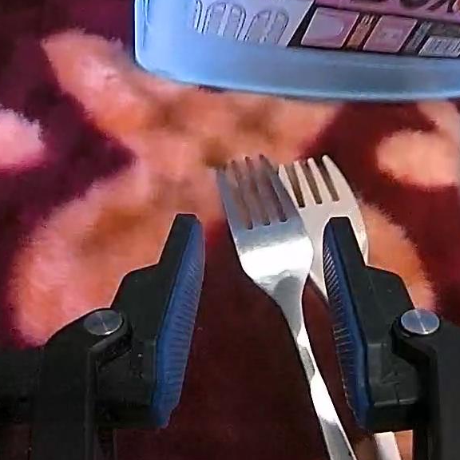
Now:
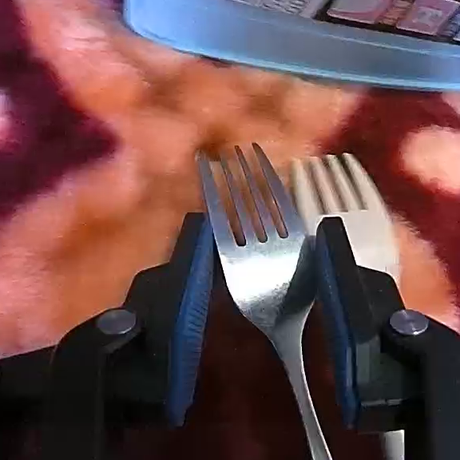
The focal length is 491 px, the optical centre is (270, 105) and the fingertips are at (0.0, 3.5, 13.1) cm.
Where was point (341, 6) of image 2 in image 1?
[311, 34]
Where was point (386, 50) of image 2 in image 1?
[358, 68]
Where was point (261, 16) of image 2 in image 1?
[246, 48]
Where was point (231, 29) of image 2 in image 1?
[222, 60]
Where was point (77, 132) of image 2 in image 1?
[100, 151]
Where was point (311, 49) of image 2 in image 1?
[291, 73]
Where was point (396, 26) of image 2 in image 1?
[363, 47]
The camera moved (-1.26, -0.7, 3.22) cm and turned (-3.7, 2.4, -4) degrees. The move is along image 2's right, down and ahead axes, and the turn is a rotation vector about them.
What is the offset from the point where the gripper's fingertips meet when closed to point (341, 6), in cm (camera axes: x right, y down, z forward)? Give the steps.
Same point in image 1: (311, 34)
Lens distortion: small
Corrected for the turn = (311, 34) rotated by (3.7, -2.4, 4) degrees = (297, 4)
Parallax in x = 297 - 341 = -44 px
Pixels from centre = 297 - 270 = 27 px
Depth = (focal length * move right - pixels from centre * move ahead) / parallax = (491 * (-1.26) - 27 * 3.22) / (-44) = (-618.66 - 86.94) / (-44) = -705.6 / (-44) = 16.0 cm
Right of the camera = (x - centre x) * depth / focal length = (341 - 270) * 16.0 / 491 = 2.3 cm
Down from the camera = (y - centre y) * depth / focal length = (6 - 105) * 16.0 / 491 = -3.2 cm
From the fingertips = (right, down, depth) - fingertips = (2.3, -3.2, 16.0) - (0.0, 3.5, 13.1) = (2.3, -6.7, 2.9) cm
Would the fingertips close on that exact spot? no
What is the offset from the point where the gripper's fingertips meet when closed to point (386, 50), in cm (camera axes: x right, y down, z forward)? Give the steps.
Same point in image 1: (358, 68)
Lens distortion: small
Corrected for the turn = (358, 68) rotated by (3.7, -2.4, 4) degrees = (341, 42)
Parallax in x = 341 - 386 = -45 px
Pixels from centre = 341 - 270 = 71 px
Depth = (focal length * move right - pixels from centre * move ahead) / parallax = (491 * (-1.26) - 71 * 3.22) / (-45) = (-618.66 - 228.62) / (-45) = -847.28 / (-45) = 18.8 cm
Right of the camera: about 4.6 cm
Down from the camera: about -2.1 cm
From the fingertips = (right, down, depth) - fingertips = (4.6, -2.1, 18.8) - (0.0, 3.5, 13.1) = (4.6, -5.6, 5.7) cm
Would the fingertips close on that exact spot? no
